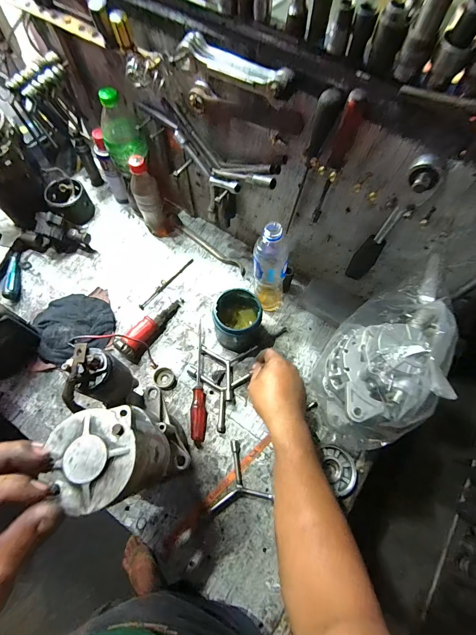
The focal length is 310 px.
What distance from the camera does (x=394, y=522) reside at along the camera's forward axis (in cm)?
145.4

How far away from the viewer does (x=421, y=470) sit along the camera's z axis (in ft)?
4.934

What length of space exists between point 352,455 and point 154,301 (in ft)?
1.622

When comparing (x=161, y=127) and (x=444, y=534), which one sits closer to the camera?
(x=161, y=127)

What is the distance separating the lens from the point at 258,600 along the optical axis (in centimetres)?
47.0

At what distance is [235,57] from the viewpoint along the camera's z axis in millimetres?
386

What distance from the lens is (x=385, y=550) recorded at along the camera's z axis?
140.6 cm

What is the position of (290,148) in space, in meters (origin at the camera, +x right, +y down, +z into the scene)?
(0.079, -0.251, 0.459)

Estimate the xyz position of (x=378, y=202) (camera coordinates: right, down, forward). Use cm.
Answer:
(19.5, -15.9, 42.9)

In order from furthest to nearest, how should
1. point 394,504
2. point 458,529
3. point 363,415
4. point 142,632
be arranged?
1. point 394,504
2. point 458,529
3. point 363,415
4. point 142,632

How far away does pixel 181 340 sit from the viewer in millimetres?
638

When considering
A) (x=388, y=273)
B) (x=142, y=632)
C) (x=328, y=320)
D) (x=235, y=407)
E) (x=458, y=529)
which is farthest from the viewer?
(x=458, y=529)

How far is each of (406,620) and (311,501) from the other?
4.202 feet

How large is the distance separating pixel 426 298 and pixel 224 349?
36.6cm

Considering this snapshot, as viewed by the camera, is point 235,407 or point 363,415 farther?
point 235,407

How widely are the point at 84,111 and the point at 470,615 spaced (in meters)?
1.720

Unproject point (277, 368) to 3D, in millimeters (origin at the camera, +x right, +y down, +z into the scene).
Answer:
(61, 78, 476)

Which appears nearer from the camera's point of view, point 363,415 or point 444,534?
point 363,415

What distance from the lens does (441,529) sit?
1220 millimetres

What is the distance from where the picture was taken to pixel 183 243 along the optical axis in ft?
2.419

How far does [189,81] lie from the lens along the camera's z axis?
47.6 centimetres

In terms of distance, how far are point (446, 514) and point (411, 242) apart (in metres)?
1.322

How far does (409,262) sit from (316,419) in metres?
0.314
